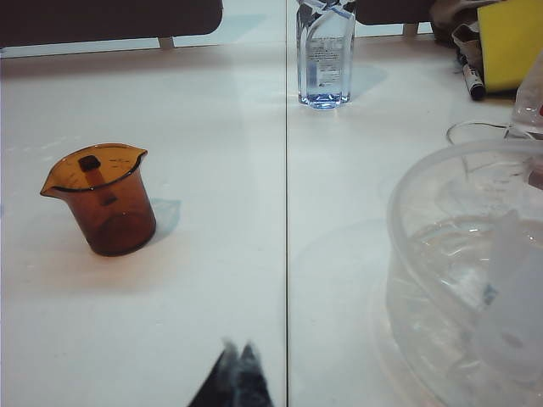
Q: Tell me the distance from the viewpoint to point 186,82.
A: 522 millimeters
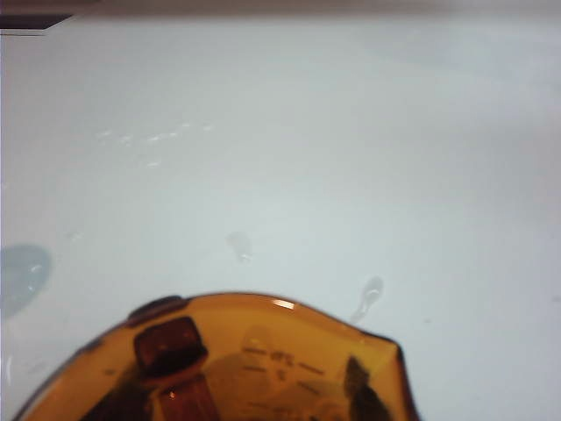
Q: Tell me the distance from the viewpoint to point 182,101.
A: 272 millimeters
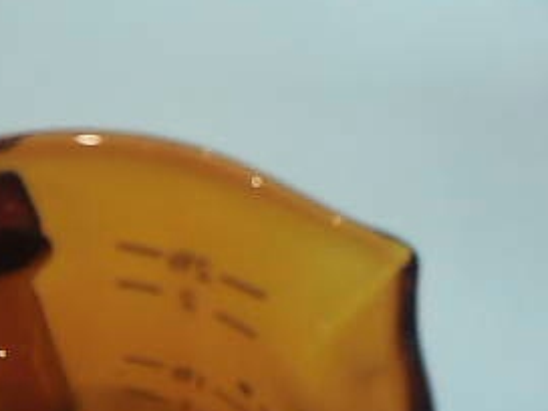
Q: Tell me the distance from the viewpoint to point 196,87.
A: 236 millimeters
